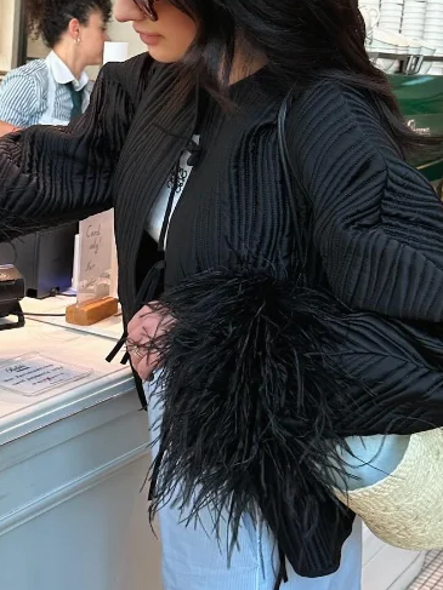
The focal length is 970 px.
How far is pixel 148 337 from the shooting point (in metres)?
1.06

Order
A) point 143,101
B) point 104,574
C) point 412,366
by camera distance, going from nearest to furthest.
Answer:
1. point 412,366
2. point 143,101
3. point 104,574

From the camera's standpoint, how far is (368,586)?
109 inches

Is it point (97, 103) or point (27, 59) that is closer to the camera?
point (97, 103)

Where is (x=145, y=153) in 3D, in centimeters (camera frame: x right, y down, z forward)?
(-9, -18, 118)

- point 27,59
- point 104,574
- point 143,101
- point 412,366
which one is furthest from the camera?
point 27,59

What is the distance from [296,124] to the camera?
3.29ft

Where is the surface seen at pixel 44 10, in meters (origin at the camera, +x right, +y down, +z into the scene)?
(-0.76, -1.22, 4.04)

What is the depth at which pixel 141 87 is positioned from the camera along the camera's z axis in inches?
51.3

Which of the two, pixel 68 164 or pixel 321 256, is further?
pixel 68 164

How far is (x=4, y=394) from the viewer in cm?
136

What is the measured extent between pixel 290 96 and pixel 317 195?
12cm

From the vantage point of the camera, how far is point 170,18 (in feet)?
3.36

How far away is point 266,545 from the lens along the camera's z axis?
1149mm

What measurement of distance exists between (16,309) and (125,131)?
1.58 feet

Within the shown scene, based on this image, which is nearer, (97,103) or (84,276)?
(97,103)

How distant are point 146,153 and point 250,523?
0.45 meters

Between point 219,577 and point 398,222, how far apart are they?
0.49m

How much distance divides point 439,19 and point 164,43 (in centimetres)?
231

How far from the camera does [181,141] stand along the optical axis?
3.74ft

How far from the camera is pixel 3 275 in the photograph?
1.63 metres

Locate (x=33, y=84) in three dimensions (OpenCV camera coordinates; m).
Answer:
(-0.78, -0.88, 3.94)

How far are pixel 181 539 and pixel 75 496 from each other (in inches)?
13.0
